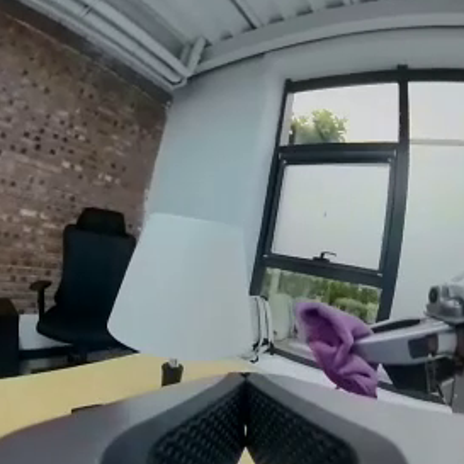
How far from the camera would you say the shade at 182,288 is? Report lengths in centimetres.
Roughly 30.5 cm from the viewpoint.

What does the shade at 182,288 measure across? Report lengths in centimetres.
17.5 cm or so.

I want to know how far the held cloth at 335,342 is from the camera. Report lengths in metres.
The held cloth at 335,342 sits about 0.220 m away.

